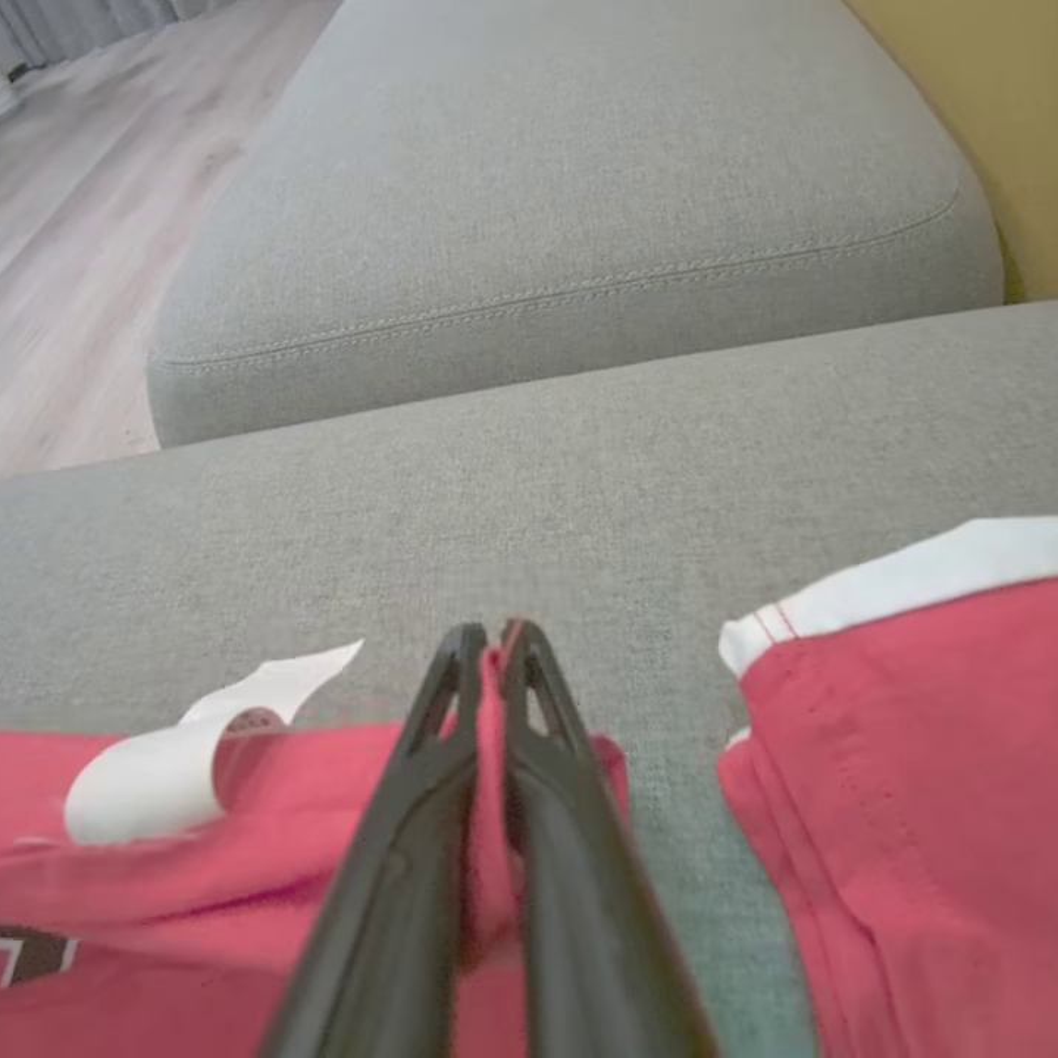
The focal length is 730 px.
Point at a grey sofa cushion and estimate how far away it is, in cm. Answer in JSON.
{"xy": [565, 185], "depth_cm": 43.6}
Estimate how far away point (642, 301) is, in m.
0.407
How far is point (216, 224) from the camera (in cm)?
54.0
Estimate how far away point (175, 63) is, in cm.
241.8
